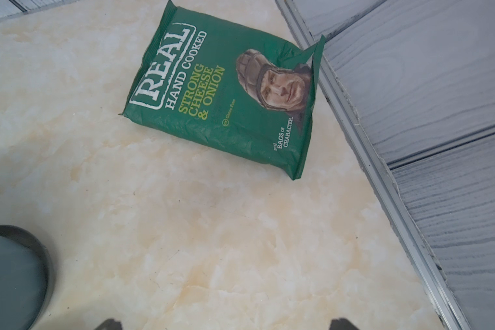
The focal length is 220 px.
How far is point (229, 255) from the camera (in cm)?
25.9
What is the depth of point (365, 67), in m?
0.328
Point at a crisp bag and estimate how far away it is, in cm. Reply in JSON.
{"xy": [223, 85], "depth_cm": 28.7}
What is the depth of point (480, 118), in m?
0.224
